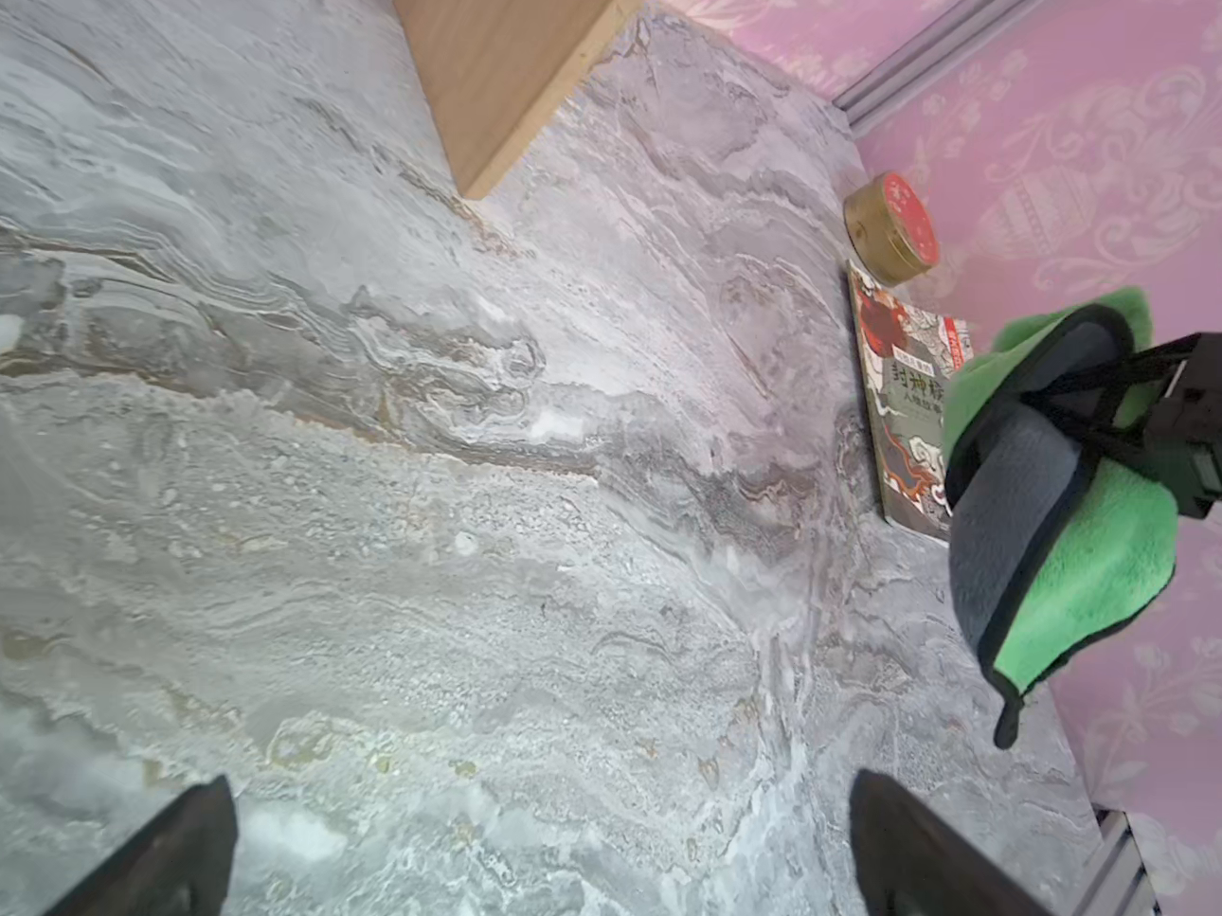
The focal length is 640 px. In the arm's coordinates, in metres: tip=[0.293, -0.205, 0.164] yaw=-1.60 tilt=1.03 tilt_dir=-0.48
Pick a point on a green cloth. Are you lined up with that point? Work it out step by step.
Green cloth: at (1108, 569)
Spot straight below the gripper: (270, 773)
Offset right in the picture ≈ 0.327 m
Offset up in the picture ≈ 0.078 m
Picture right, in the arm's axes = (cos(yaw), sin(yaw)) = (cos(-1.60), sin(-1.60)) = (-0.029, -1.000)
Picture up, in the arm's axes = (-sin(yaw), cos(yaw)) = (1.000, -0.029)
Move = offset right × picture right + offset up × picture up = 0.327 × (-0.029, -1.000) + 0.078 × (1.000, -0.029) = (0.069, -0.329) m
Goal = tip + move = (0.293, -0.205) + (0.069, -0.329) = (0.362, -0.534) m
Distance to move = √(0.069² + (-0.329)²) = 0.336 m
Lined up (within 0.02 m)? 0.336 ≥ 0.02, so no
